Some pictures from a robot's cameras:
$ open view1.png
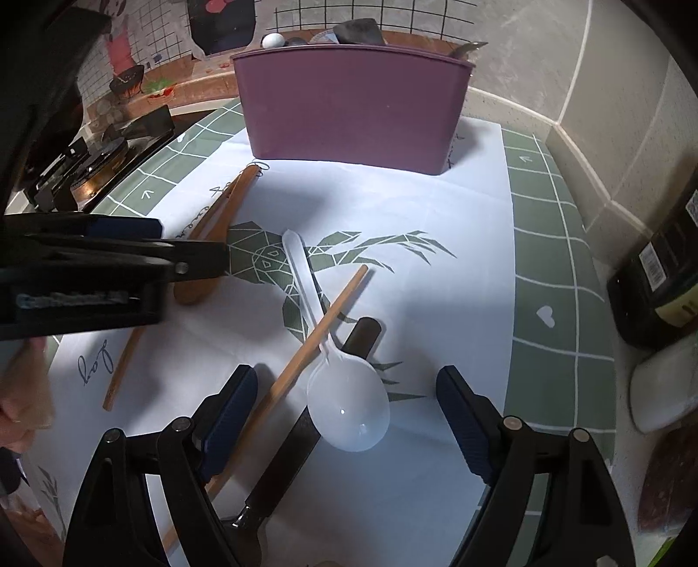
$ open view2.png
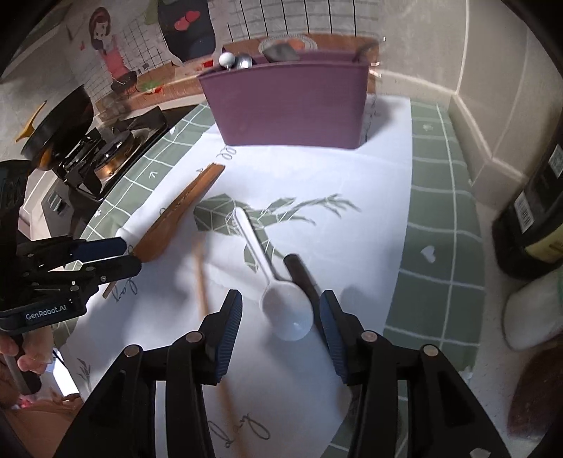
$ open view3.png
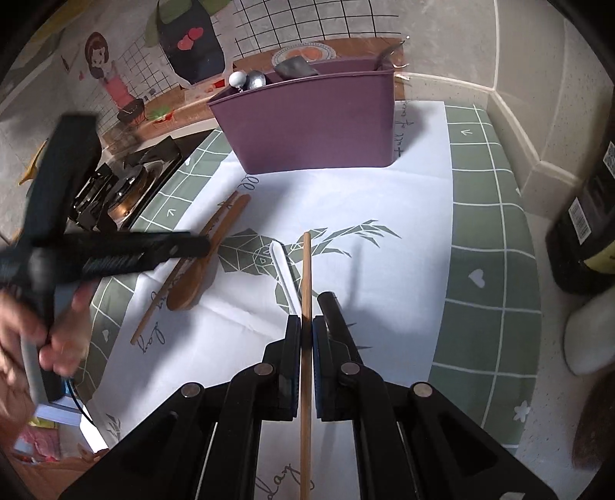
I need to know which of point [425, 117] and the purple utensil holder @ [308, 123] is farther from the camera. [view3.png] point [425, 117]
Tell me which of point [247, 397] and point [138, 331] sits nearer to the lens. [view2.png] point [247, 397]
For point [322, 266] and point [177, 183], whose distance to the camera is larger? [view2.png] point [177, 183]
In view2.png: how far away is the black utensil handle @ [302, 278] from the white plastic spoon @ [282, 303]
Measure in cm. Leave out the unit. 2.5
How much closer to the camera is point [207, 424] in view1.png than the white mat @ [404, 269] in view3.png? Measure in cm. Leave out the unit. 9.8
